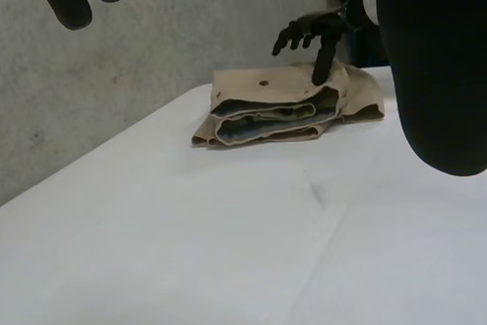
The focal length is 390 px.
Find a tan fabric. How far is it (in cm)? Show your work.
Location: (275, 103)
Edge pixels: (211, 109), (382, 95)
Span in the image = √((382 - 211)² + (109 - 95)²) = 172 px
Actual span ≈ 24.8 cm
Depth = focal length · actual span / span in the image = 390 · 24.8 / 172 = 56.2 cm
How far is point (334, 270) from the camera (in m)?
0.31
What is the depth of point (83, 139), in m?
0.75
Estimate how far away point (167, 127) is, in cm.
76.8
